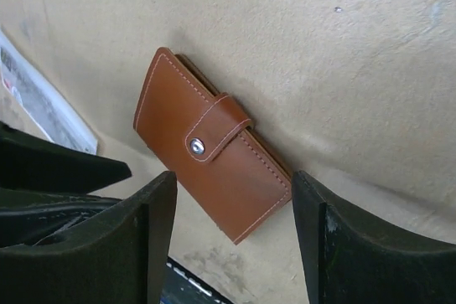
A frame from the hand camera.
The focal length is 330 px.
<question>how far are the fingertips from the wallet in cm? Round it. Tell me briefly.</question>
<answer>Estimated at 4 cm.</answer>
